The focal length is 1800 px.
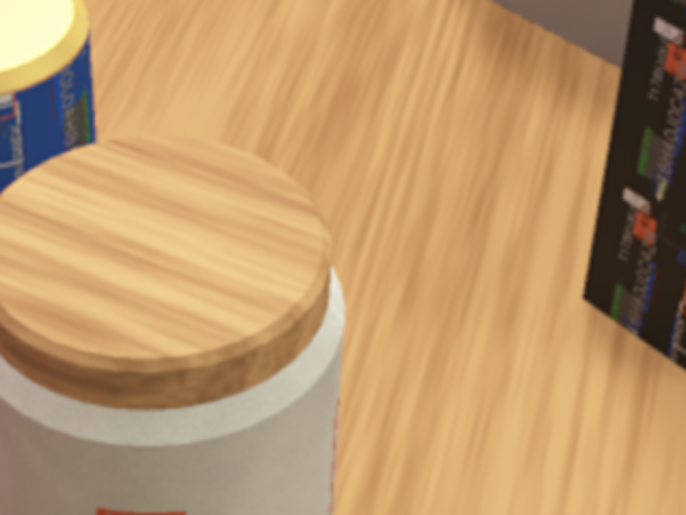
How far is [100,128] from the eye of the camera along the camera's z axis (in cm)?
65.3

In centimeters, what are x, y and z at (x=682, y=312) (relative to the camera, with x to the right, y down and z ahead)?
(10.3, 1.7, 55.7)

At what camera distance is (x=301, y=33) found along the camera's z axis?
27.73 inches

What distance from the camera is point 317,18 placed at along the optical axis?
2.338 ft

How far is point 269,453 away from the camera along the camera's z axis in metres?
0.386

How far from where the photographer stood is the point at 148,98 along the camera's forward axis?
2.193ft

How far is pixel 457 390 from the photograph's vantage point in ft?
1.830

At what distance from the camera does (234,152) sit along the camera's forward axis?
0.414 m

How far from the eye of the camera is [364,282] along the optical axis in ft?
1.950

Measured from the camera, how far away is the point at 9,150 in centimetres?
48.0
